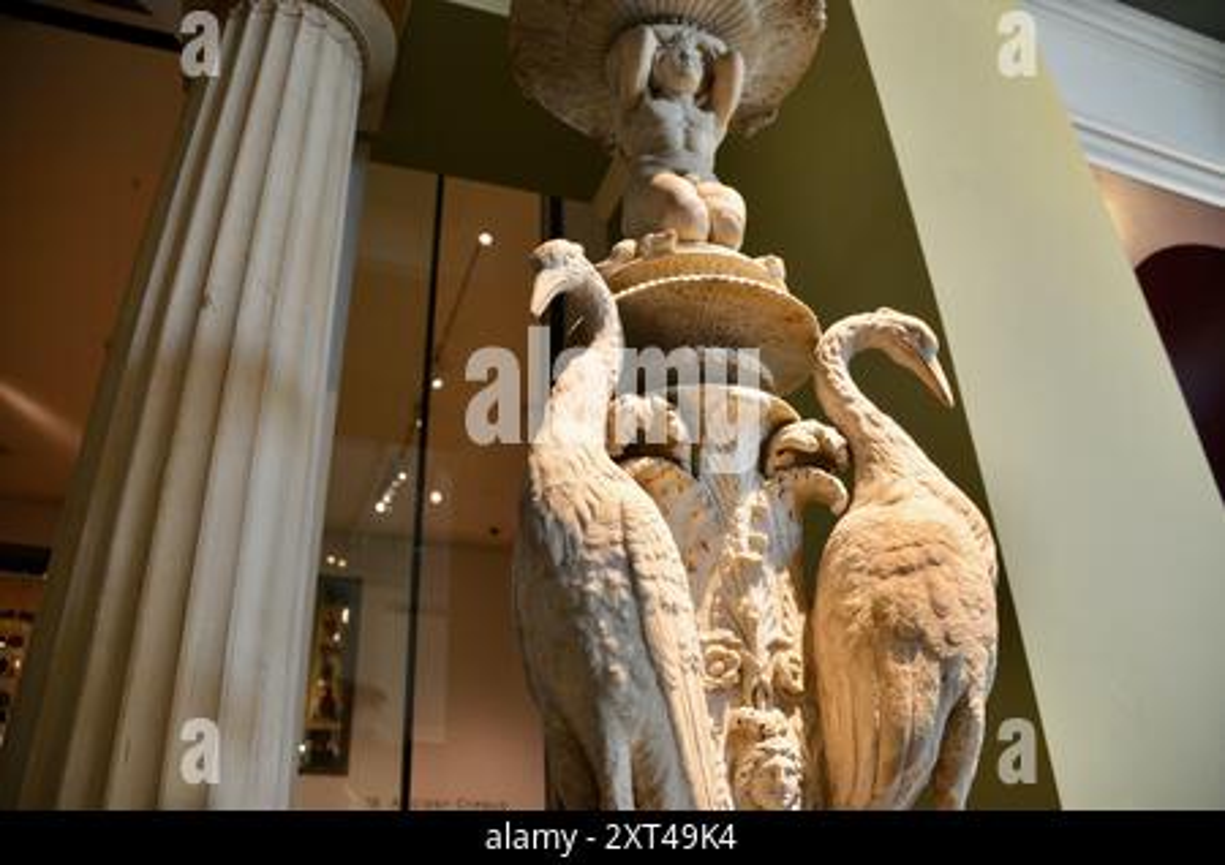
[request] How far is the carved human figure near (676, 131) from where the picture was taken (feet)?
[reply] 7.4 feet
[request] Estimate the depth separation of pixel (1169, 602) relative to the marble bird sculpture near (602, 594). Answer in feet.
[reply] 2.9 feet
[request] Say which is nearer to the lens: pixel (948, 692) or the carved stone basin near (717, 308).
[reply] Pixel (948, 692)
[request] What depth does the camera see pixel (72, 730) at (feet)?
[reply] 6.9 feet
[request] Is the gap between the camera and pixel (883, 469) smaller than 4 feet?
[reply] No
